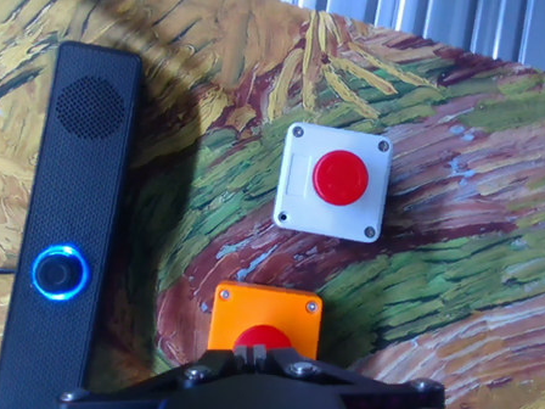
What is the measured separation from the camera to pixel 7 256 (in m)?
0.419

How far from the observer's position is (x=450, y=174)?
431mm

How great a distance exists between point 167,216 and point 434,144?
21.5 cm

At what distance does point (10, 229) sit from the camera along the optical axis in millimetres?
419

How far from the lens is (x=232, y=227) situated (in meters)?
0.424

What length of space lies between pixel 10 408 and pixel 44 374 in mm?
31

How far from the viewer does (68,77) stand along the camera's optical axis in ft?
1.220

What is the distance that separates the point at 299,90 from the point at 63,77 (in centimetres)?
17.4

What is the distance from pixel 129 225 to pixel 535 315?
31.9 centimetres

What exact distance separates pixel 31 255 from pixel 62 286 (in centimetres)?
3.1

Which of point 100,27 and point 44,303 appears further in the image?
point 100,27

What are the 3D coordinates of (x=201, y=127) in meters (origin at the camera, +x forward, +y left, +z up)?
(0.427, 0.056, 0.060)

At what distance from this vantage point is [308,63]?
0.432 m

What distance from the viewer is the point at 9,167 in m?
0.422

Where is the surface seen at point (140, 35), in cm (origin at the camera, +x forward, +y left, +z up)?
(42.5, 10.2, 13.1)

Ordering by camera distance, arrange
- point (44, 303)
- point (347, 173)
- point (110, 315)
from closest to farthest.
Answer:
point (347, 173), point (44, 303), point (110, 315)

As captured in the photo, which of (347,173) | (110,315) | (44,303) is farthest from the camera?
(110,315)

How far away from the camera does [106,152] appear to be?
0.373 m

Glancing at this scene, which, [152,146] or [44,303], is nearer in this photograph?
[44,303]

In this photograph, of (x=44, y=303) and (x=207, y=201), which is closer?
(x=44, y=303)

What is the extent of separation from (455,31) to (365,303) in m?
0.226

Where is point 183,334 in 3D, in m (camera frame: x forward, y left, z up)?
(0.418, 0.068, -0.099)

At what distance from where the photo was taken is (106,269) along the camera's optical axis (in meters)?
0.374
